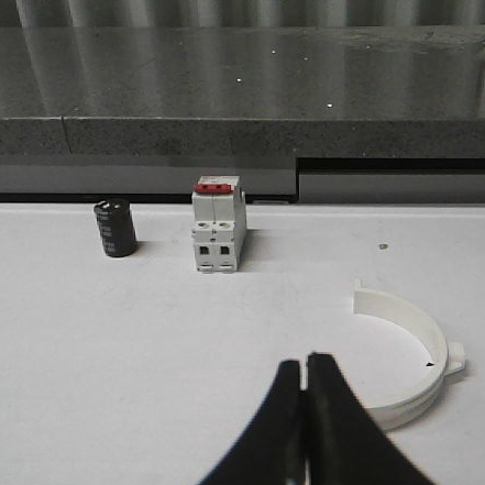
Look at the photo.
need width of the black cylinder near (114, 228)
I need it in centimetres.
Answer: About 3.0 cm.
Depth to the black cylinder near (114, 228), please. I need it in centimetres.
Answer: About 47.9 cm.
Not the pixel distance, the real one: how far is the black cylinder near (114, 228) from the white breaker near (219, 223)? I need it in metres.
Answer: About 0.098 m.
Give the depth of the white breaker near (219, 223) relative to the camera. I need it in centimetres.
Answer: About 45.7 cm.
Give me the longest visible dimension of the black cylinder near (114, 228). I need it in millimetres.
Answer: About 52 mm.
